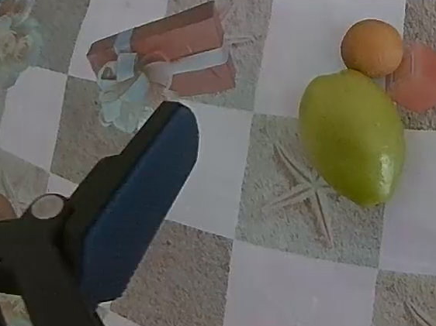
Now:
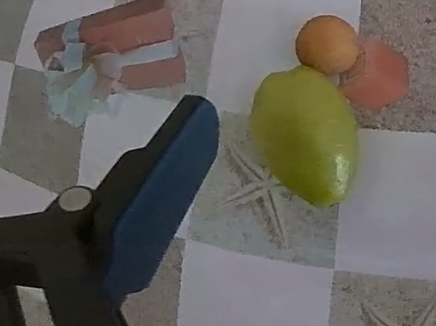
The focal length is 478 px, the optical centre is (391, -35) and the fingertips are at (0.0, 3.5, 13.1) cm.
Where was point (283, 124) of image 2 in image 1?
[330, 127]
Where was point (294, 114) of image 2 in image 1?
[340, 117]
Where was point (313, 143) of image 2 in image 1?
[359, 145]
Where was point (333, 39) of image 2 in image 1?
[378, 43]
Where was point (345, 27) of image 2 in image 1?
[390, 31]
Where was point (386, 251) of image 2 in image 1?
[430, 250]
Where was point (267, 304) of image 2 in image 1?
[311, 303]
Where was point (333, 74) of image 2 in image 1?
[379, 77]
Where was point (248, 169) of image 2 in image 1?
[296, 170]
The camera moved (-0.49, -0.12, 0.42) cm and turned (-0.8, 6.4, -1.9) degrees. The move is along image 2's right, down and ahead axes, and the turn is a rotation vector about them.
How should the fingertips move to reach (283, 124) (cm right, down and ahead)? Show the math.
In image 1: (330, 127)
Lens distortion: too large to triangulate
Depth by eye ~ 16.0 cm
Right of the camera ~ -3.8 cm
Down from the camera ~ 5.6 cm
Offset = (right, down, depth) - fingertips = (-3.8, 5.6, 16.0) - (0.0, 3.5, 13.1) = (-3.8, 2.1, 2.9) cm
Between the fingers? no
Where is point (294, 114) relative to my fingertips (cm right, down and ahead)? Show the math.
In image 1: (340, 117)
Lens distortion: too large to triangulate
Depth by eye ~ 16.1 cm
Right of the camera ~ -3.4 cm
Down from the camera ~ 5.3 cm
Offset = (right, down, depth) - fingertips = (-3.4, 5.3, 16.1) - (0.0, 3.5, 13.1) = (-3.4, 1.8, 3.0) cm
Between the fingers? no
